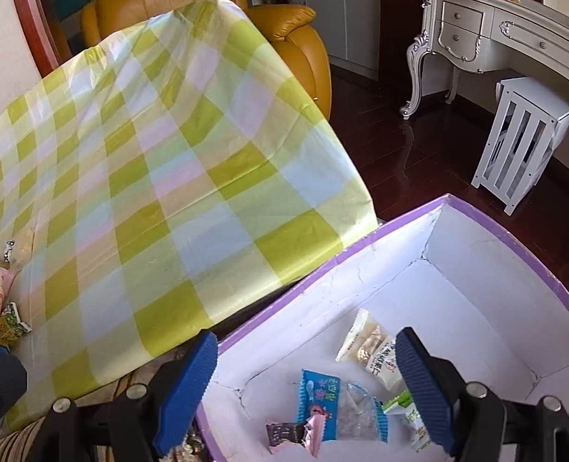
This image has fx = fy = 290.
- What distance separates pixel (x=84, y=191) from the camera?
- 0.322 m
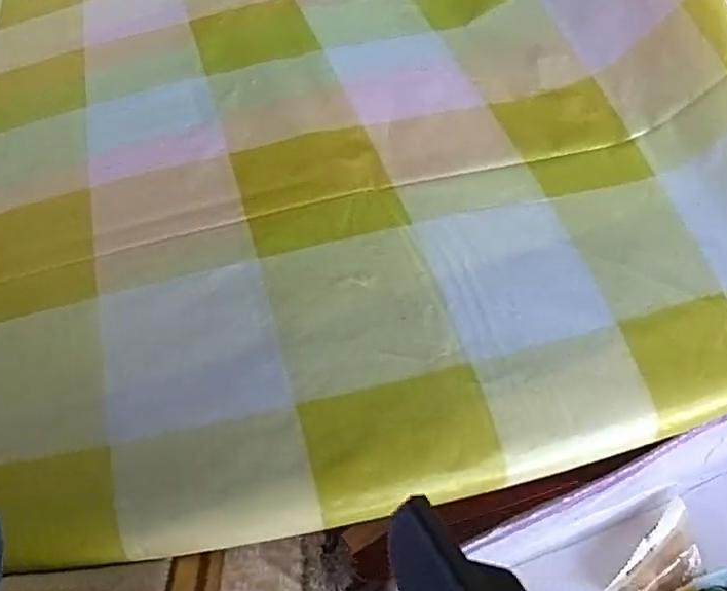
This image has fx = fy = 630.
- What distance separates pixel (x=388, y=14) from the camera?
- 0.300 m
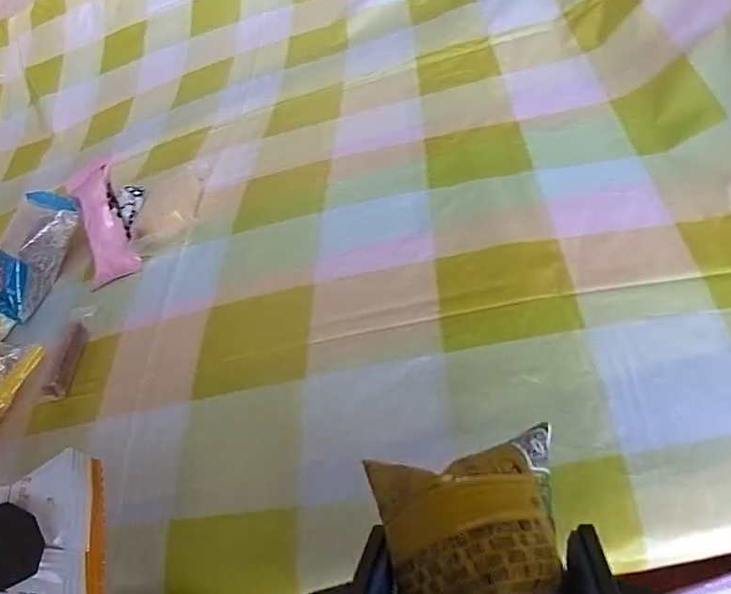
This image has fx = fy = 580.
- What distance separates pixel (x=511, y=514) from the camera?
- 0.094 m
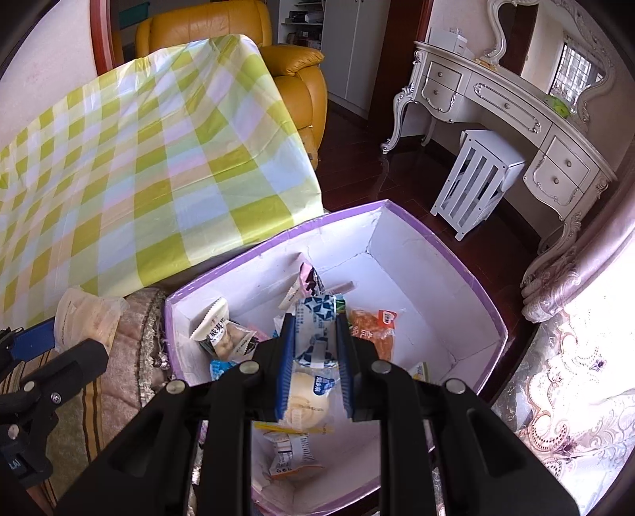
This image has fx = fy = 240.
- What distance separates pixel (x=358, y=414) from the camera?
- 0.065 m
